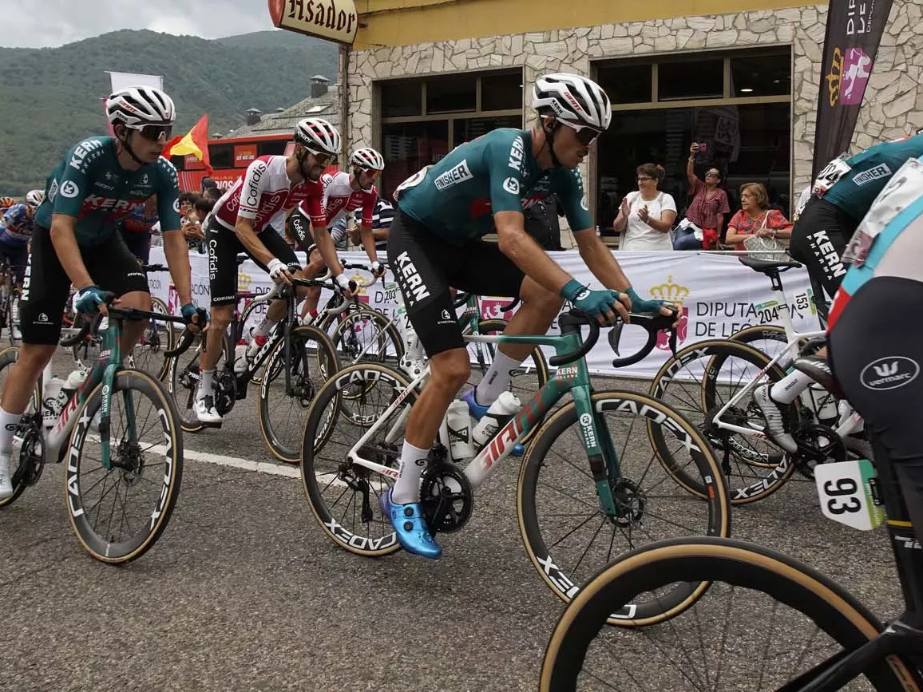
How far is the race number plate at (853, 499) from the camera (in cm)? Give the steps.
Opposite edges: (863, 459), (863, 531)
Physical size ≈ 13.9 cm
Size in the image = 531 - 459 = 72 px
Focal length ≈ 910 px
Distance = focal length * physical size / size in the image = 910 * 13.9 / 72 = 175.7 cm
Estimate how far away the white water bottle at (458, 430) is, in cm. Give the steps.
Opposite edges: (455, 399), (460, 461)
Physical size ≈ 26.5 cm
Size in the image = sqrt((460 - 455)^2 + (461 - 399)^2) = 62 px
Distance = focal length * physical size / size in the image = 910 * 26.5 / 62 = 389.0 cm
